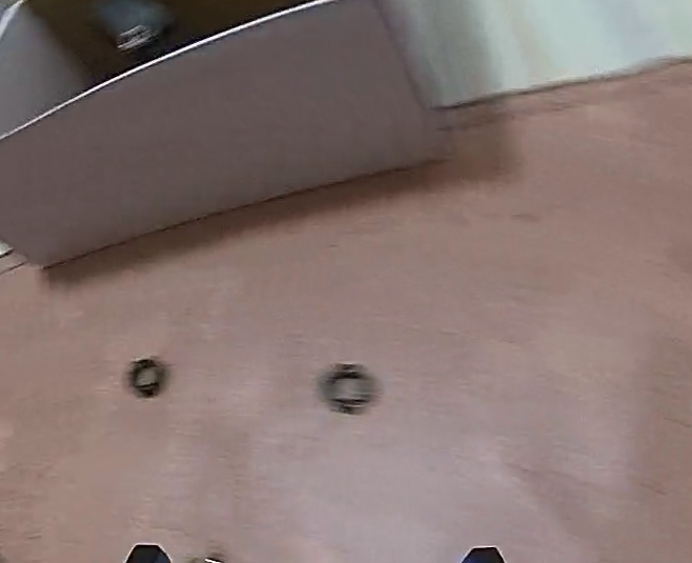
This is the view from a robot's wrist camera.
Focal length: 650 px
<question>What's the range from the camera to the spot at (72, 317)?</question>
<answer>0.235 meters.</answer>
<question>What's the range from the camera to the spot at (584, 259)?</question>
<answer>0.174 meters.</answer>
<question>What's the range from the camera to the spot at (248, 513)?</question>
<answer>0.168 meters.</answer>
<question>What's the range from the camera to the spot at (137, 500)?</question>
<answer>0.182 meters.</answer>
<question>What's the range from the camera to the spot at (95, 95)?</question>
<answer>0.179 meters.</answer>
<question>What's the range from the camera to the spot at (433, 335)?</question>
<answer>0.178 meters.</answer>
